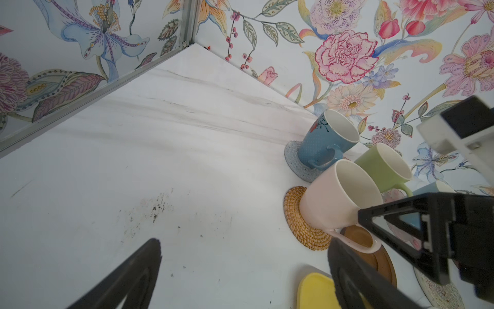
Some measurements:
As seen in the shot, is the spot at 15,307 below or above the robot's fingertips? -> Below
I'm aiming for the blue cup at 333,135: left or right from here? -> Right
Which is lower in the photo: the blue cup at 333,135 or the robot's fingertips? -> The robot's fingertips
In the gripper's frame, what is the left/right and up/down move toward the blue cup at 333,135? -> 6.4 inches right, 1.1 inches down
